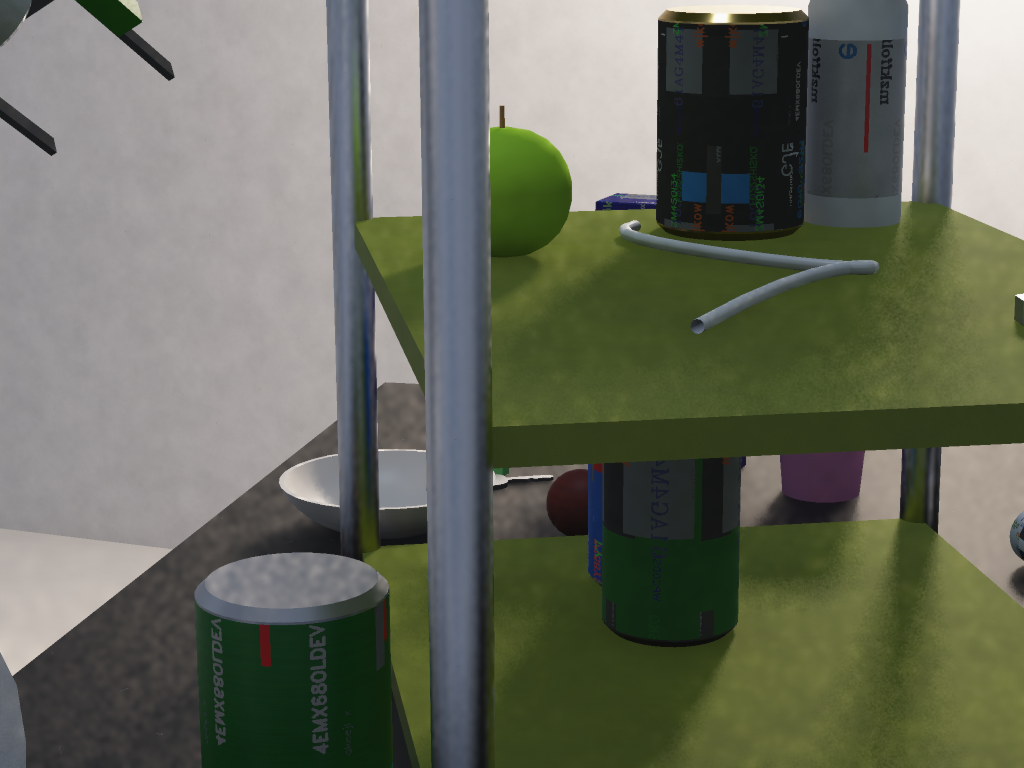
how much deeper in the frame is the surface at (836, 22) than the surface at (5, 763)
Measure in inches.
15.0
Is the separation between the surface at (421, 459) and the camera under 40 inches? True or false?
false
Camera-to-surface at (61, 276) range? Measure in inches.
154.0
How much distance lies between the surface at (61, 276) and the can seen at (671, 550), point to point? Measure in inches.
121.0
If I drew a straight line from the surface at (421, 459) to the surface at (187, 682), how long would it be? Measure in inches.
12.6
depth of the can seen at (671, 550)
Measure in inches.
38.9
